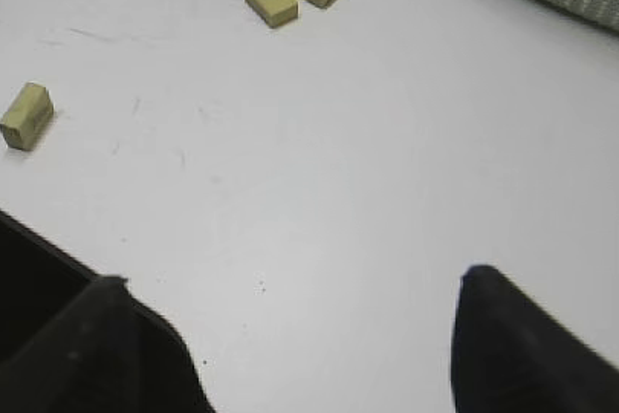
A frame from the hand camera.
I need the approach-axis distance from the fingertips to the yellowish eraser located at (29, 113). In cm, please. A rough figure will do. 29
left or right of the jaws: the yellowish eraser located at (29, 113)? left
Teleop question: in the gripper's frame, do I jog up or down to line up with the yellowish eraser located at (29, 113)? down
